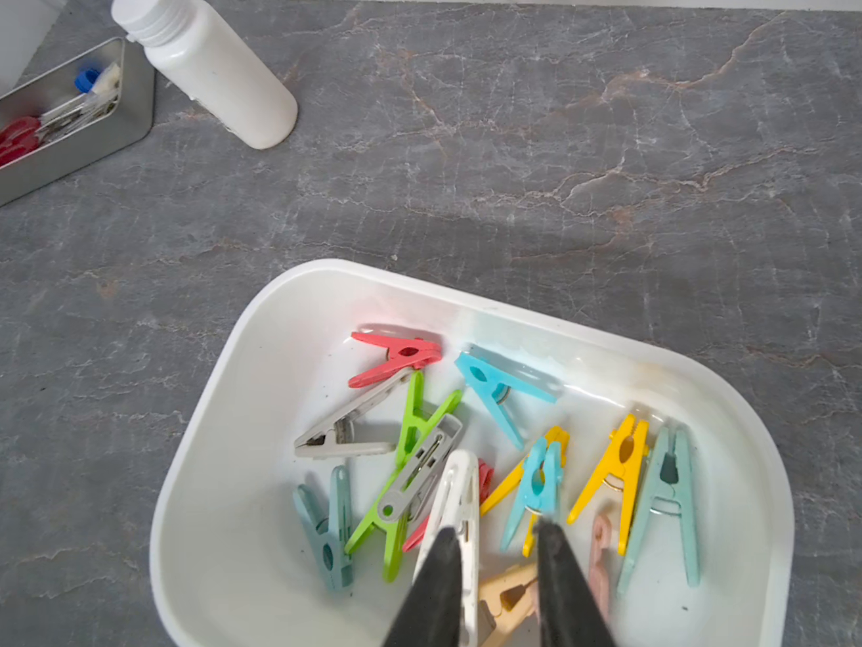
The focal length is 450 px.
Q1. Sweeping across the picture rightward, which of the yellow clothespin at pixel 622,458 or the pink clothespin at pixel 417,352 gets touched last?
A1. The yellow clothespin

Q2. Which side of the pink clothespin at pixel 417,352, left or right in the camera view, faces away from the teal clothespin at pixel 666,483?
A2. Left

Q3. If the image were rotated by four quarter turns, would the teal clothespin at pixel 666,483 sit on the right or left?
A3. Right

